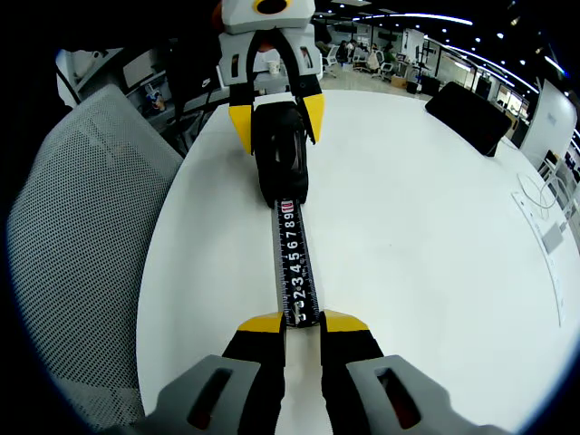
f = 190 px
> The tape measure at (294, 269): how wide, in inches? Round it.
1 inch
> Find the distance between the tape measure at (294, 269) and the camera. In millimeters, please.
137 millimeters
